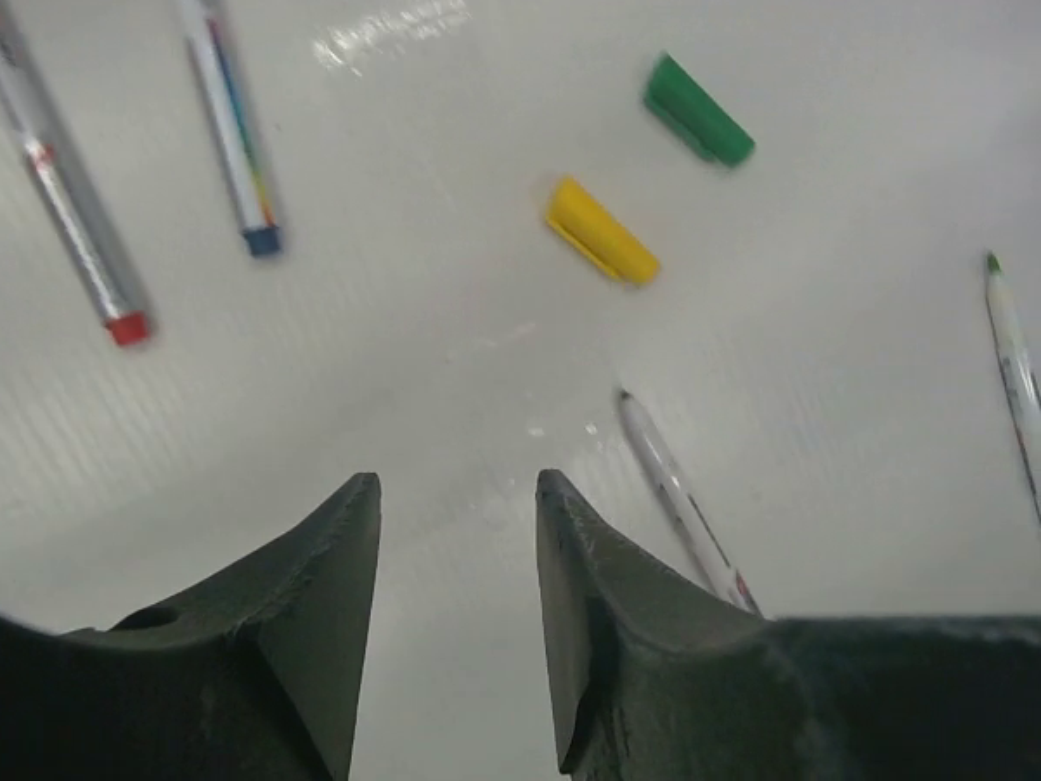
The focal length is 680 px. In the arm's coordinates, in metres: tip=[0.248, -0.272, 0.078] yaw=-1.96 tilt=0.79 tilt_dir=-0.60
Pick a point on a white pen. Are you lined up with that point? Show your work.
White pen: at (1012, 369)
Spot straight below the gripper: (424, 438)
Error right in the image ≈ 0.222 m
Error up in the image ≈ 0.019 m
Image right, in the arm's axes = (cos(yaw), sin(yaw)) = (cos(-1.96), sin(-1.96)) = (-0.379, -0.925)
Image up, in the arm's axes = (-sin(yaw), cos(yaw)) = (0.925, -0.379)
Move = error right × image right + error up × image up = 0.222 × (-0.379, -0.925) + 0.019 × (0.925, -0.379) = (-0.067, -0.213) m
Target = tip + move = (0.248, -0.272) + (-0.067, -0.213) = (0.181, -0.485) m
Length of the move = √((-0.067)² + (-0.213)²) = 0.223 m
Lined up (within 0.02 m)? 0.223 ≥ 0.02, so no
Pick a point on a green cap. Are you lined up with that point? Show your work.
Green cap: at (678, 97)
Spot straight below the gripper: (424, 438)
Error right in the image ≈ 0.077 m
Error up in the image ≈ 0.106 m
Image right, in the arm's axes = (cos(yaw), sin(yaw)) = (cos(-1.96), sin(-1.96)) = (-0.379, -0.925)
Image up, in the arm's axes = (-sin(yaw), cos(yaw)) = (0.925, -0.379)
Move = error right × image right + error up × image up = 0.077 × (-0.379, -0.925) + 0.106 × (0.925, -0.379) = (0.069, -0.111) m
Target = tip + move = (0.248, -0.272) + (0.069, -0.111) = (0.317, -0.383) m
Length of the move = √(0.069² + (-0.111)²) = 0.131 m
Lined up (within 0.02 m)? 0.131 ≥ 0.02, so no
